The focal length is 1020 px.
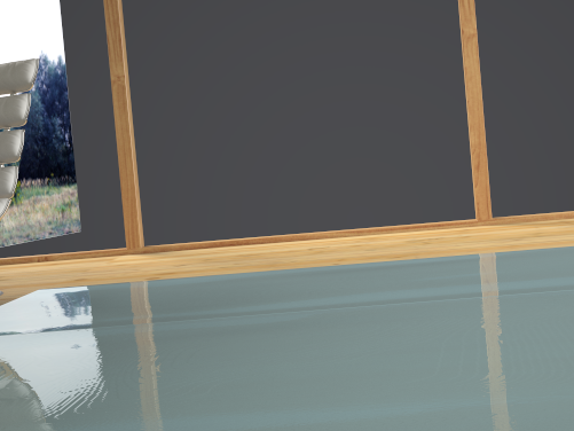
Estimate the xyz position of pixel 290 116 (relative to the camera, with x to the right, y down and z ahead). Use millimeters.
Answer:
(19, -529, 5412)

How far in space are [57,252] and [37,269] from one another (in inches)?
17.3

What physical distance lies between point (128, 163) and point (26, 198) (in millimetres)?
596

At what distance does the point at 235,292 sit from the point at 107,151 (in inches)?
84.4

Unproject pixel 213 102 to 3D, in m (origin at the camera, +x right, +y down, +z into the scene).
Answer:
(-0.39, -0.60, 5.45)

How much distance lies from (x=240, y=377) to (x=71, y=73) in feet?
11.8

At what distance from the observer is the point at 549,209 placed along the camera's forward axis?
5.30m

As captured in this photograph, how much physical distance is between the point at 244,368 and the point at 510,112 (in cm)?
332

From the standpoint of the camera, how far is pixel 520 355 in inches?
86.3

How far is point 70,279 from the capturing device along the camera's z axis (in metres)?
4.60

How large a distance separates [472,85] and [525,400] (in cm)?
364

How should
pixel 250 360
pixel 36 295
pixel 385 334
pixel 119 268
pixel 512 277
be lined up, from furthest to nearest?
pixel 119 268
pixel 36 295
pixel 512 277
pixel 385 334
pixel 250 360

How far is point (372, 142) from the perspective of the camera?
537 centimetres

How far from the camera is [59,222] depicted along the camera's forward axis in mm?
5586

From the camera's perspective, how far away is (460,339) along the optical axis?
7.96ft

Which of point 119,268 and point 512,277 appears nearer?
point 512,277

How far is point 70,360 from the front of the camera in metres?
2.66

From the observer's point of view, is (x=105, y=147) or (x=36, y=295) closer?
(x=36, y=295)

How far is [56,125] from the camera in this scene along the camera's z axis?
5551 mm

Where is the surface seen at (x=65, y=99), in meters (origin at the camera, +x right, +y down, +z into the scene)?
(-1.18, -0.63, 5.53)

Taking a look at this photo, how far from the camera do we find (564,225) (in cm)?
495

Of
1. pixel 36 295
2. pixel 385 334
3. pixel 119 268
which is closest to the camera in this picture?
pixel 385 334

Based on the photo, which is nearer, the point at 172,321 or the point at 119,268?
the point at 172,321
